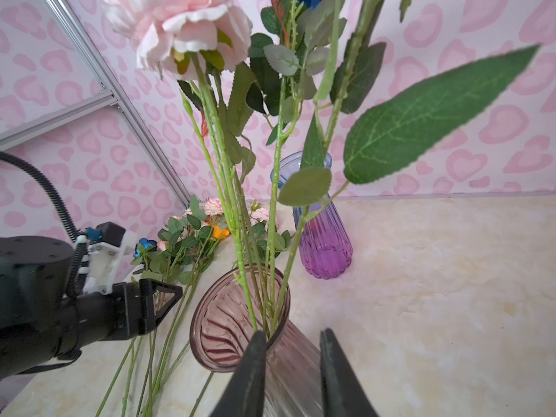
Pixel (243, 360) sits 7.5cm from the camera.
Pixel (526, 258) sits 35.3cm from the camera.
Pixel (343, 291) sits 42.3cm from the camera.
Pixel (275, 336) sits 17.9cm from the camera.
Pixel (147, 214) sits 84.4cm from the camera.
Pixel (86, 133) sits 69.3cm from the camera.
